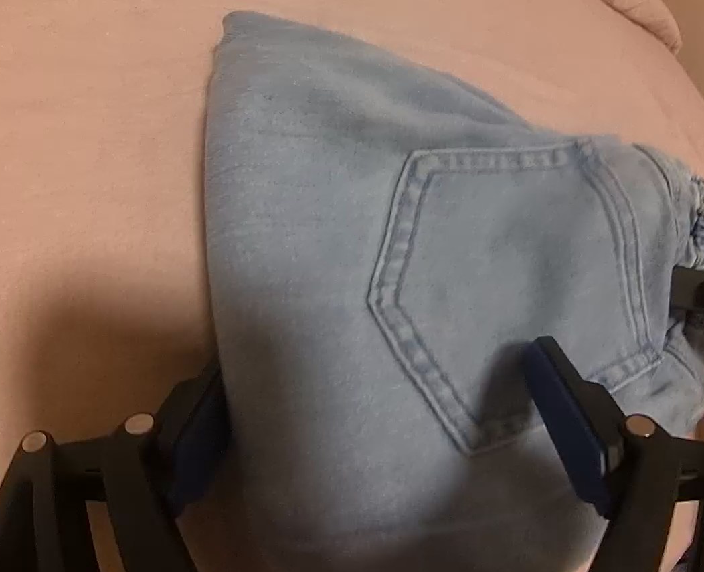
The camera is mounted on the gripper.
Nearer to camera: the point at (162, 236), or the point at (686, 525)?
Looking at the point at (162, 236) and the point at (686, 525), the camera sits closer to the point at (162, 236).
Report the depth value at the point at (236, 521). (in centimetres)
From where the picture was taken, the point at (236, 521) is about 8.6 cm away.
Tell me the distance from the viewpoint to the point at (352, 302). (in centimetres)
The depth at the point at (352, 302) is 10.7 cm.
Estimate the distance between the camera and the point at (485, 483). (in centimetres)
From the viewpoint of this photo, the point at (485, 483) is 9.9 cm away.
